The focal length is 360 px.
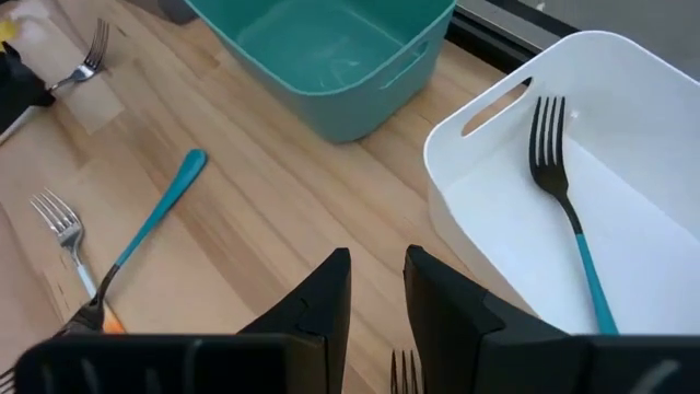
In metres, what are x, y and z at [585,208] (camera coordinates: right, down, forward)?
(0.161, 0.007, 0.237)

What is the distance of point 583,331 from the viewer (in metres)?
0.210

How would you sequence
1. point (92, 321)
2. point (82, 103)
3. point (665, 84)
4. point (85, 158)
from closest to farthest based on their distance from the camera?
1. point (665, 84)
2. point (92, 321)
3. point (85, 158)
4. point (82, 103)

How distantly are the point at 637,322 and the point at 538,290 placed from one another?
55mm

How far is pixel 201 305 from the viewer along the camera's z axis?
25.2cm

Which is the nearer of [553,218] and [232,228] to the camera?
[553,218]

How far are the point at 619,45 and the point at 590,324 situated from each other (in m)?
0.162

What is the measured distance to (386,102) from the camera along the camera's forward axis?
25.6 centimetres

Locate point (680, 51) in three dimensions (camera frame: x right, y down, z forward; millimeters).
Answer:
(1191, -522, 1254)

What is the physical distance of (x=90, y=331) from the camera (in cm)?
24.9

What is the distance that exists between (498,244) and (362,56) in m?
0.199

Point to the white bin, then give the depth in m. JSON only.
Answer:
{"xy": [645, 208], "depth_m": 0.232}

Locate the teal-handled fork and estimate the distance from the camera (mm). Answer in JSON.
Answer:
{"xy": [549, 177], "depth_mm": 242}

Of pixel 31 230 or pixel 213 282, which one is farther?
pixel 31 230

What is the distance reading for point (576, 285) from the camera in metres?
0.220

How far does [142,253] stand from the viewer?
0.275 meters

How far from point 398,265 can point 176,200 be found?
18.7cm

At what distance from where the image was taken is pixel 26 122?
35.2cm

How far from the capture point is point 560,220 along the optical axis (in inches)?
9.31
